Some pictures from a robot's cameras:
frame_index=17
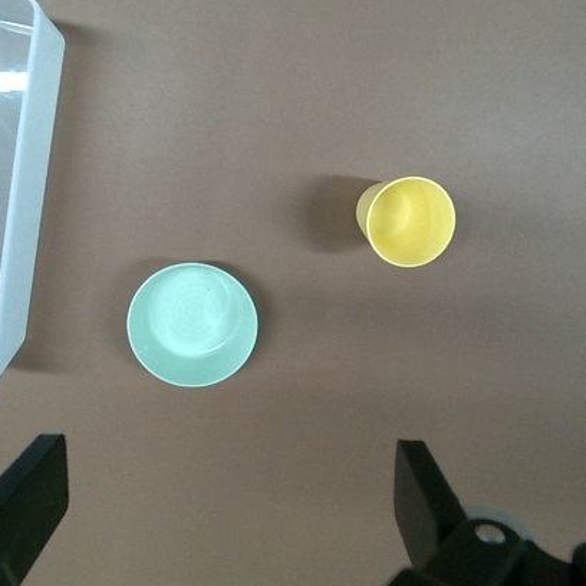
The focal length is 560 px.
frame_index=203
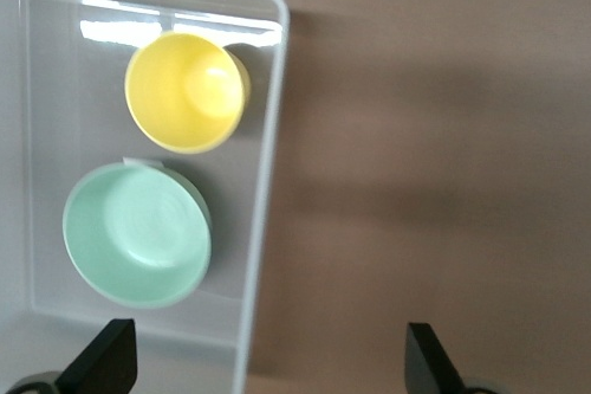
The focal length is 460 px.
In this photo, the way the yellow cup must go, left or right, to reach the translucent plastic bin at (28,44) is left.
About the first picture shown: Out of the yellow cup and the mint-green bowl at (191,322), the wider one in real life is the mint-green bowl.
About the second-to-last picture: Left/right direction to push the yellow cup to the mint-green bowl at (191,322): left.
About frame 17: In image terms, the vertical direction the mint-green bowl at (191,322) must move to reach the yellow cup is up.
